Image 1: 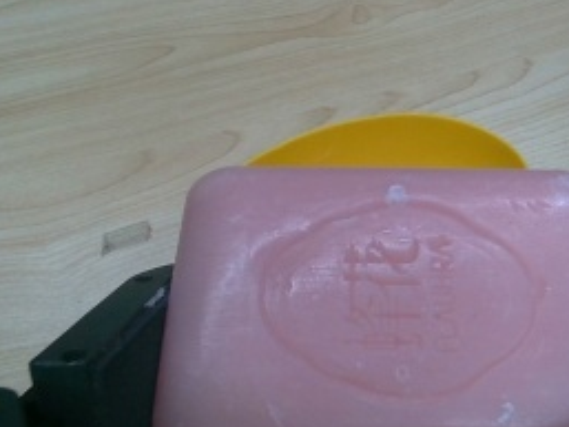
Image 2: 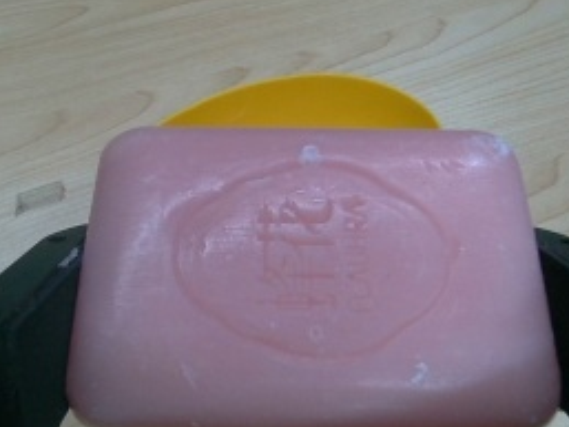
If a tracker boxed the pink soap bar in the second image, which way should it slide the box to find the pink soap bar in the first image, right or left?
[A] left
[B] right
B
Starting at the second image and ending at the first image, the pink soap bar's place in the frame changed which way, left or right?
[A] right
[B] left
A
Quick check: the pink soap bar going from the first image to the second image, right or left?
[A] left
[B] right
A
